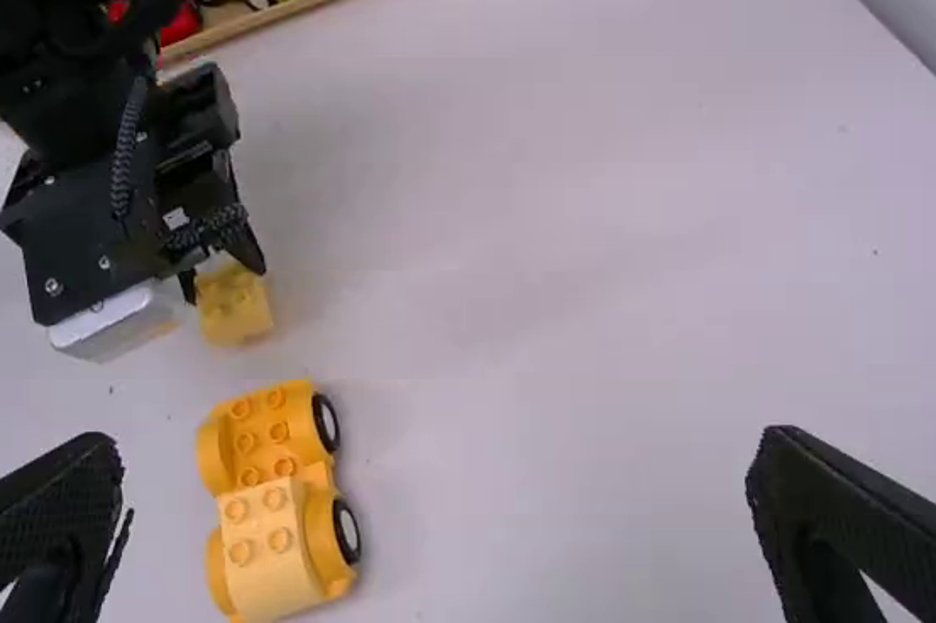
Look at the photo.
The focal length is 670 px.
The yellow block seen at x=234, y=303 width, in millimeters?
Approximately 35 millimeters.
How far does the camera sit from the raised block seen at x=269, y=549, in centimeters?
Close to 25.8 centimeters.
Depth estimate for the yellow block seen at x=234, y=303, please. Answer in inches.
It's roughly 13.1 inches from the lens.
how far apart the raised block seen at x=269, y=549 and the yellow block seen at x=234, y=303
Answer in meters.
I'd say 0.121 meters.
